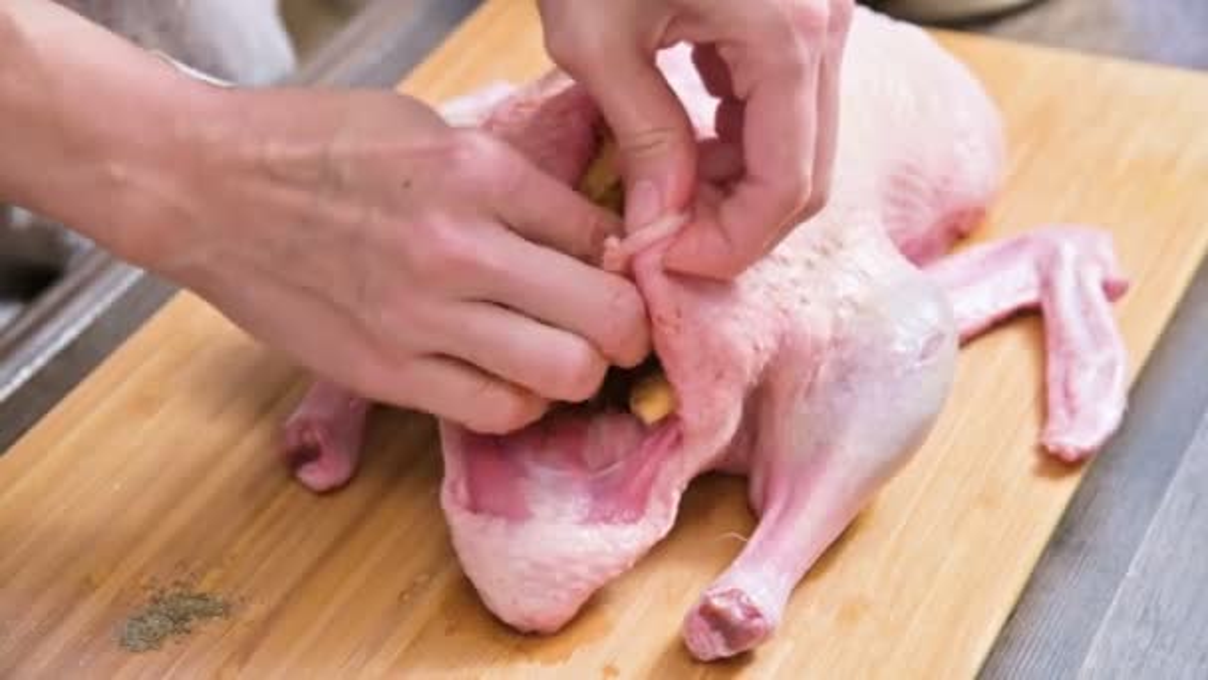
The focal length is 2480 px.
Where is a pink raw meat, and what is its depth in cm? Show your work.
Location: (769, 356)
Endpoints: (453, 541), (1091, 231)
Apparent size = sqrt((1091 - 453)^2 + (541 - 231)^2) = 709 px
Physical size ≈ 27.0 cm
Distance = focal length * physical size / apparent size = 2480 * 27.0 / 709 = 94.4 cm
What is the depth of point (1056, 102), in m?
1.146
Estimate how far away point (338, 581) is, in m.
0.956
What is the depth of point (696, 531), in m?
0.964
